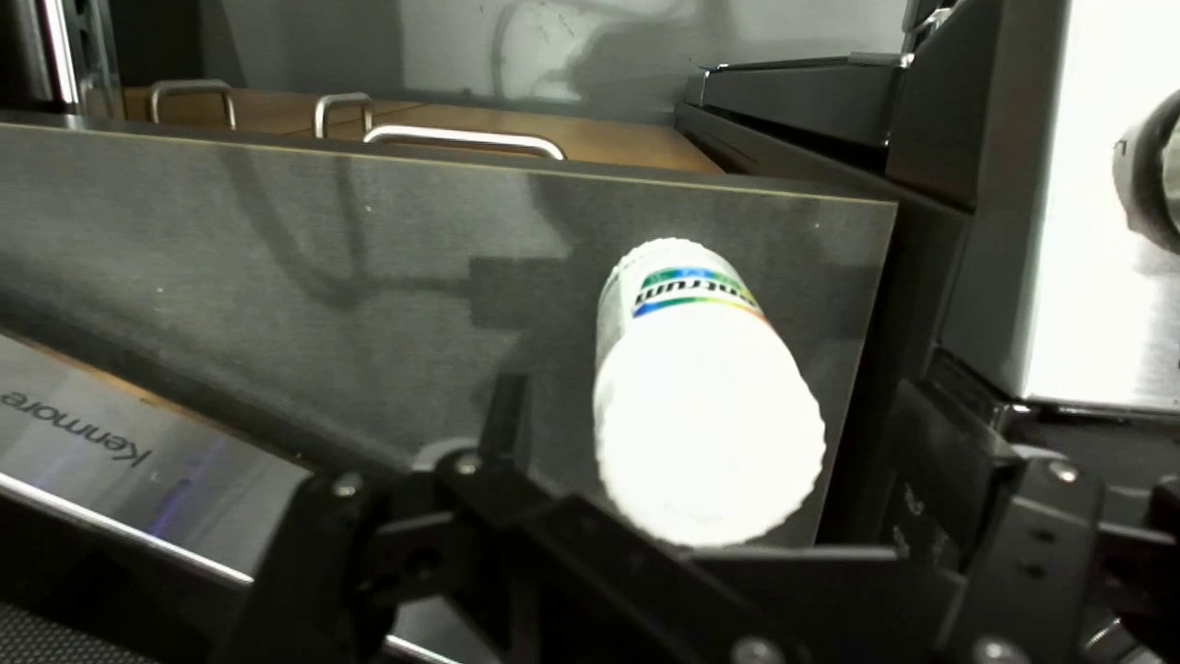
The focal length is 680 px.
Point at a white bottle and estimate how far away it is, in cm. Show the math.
Position in the image: (706, 409)
Edge pixels: (594, 397), (805, 386)
Size in the image = sqrt((805 - 594)**2 + (397 - 386)**2) = 211 px
True size ~ 5.4 cm
Depth = focal length * true size / size in the image = 680 * 5.4 / 211 = 17.4 cm
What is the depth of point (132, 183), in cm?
25.1
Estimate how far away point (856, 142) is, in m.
0.316
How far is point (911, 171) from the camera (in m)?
0.252
